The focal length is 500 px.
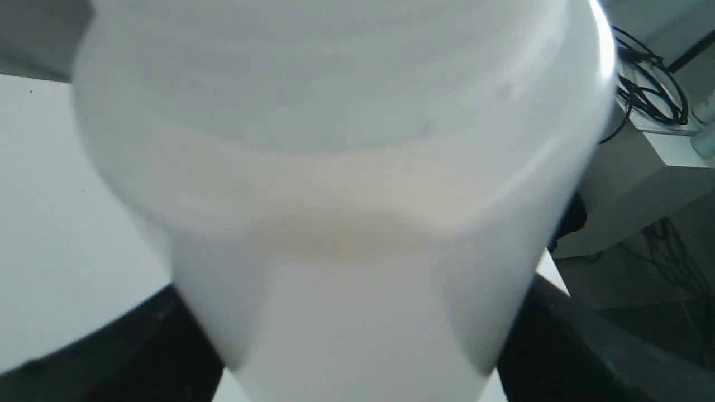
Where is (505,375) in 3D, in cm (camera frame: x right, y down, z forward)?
(3.2, 4.1, 11.0)

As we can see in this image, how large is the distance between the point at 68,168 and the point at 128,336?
292 mm

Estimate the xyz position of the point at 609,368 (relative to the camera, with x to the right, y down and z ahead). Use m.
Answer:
(0.036, 0.025, 0.071)

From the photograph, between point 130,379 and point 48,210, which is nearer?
point 130,379

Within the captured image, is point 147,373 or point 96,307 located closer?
point 147,373

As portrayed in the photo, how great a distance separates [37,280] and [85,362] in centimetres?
25.6

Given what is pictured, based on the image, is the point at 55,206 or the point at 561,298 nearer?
the point at 561,298

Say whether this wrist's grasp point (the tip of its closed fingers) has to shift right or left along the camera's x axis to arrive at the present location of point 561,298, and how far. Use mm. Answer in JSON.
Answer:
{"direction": "right", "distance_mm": 36}

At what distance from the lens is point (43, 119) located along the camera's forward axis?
336mm

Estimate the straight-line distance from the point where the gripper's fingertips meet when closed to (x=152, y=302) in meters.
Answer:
0.049

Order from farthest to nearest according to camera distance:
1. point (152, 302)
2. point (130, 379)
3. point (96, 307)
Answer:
point (96, 307)
point (152, 302)
point (130, 379)

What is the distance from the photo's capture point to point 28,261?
0.285 metres

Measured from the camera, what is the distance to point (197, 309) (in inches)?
3.75

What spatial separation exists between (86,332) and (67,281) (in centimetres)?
3.3

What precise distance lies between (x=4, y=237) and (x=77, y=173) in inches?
2.35

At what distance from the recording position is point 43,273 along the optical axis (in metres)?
0.285

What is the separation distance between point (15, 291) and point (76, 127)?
122mm

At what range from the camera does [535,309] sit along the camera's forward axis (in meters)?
0.094

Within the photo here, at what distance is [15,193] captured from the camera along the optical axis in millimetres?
301

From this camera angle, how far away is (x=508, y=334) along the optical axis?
107mm

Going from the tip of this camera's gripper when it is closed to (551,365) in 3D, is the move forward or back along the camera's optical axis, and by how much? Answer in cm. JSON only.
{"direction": "back", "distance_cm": 3.3}

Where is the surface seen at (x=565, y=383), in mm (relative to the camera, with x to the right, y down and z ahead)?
(34, 32, 82)

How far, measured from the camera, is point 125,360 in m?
0.071

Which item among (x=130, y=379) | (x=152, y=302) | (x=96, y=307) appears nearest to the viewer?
(x=130, y=379)

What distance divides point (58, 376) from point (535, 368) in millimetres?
78

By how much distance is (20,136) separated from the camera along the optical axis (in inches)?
12.66

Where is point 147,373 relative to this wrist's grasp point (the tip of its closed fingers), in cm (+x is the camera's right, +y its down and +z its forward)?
(-3.3, 0.1, -4.6)
